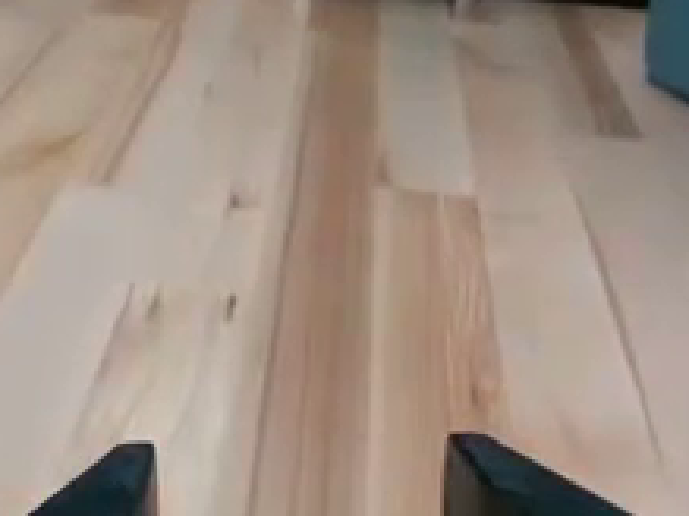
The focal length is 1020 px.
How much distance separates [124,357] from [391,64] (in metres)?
0.308

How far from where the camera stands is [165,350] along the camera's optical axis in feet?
1.113

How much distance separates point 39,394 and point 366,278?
5.42 inches

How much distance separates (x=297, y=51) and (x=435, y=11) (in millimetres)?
128

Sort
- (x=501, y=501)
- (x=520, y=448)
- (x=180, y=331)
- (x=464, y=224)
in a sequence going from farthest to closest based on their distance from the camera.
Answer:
(x=464, y=224) > (x=180, y=331) > (x=520, y=448) > (x=501, y=501)

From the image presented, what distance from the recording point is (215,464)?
0.296 metres

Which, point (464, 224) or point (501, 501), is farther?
point (464, 224)

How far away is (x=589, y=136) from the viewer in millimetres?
534

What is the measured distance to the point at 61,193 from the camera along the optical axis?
42.1 centimetres

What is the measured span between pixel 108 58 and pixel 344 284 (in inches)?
9.56

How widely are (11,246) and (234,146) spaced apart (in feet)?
0.437

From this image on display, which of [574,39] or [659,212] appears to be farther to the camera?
[574,39]

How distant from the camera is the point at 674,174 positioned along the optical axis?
0.504 m

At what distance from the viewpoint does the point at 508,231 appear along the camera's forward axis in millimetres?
440

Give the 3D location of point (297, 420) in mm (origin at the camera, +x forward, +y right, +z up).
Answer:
(318, -16, -51)

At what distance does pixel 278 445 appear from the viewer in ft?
1.007

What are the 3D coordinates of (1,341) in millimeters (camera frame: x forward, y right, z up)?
(332, -116, -28)

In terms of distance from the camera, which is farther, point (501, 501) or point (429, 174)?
point (429, 174)

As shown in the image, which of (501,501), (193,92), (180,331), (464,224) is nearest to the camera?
(501,501)

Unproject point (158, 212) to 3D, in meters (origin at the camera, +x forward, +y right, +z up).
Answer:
(0.418, -0.078, 0.019)

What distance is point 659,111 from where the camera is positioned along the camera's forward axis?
0.572 metres

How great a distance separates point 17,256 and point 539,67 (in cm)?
34.9

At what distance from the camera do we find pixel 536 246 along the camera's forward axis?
43.0cm
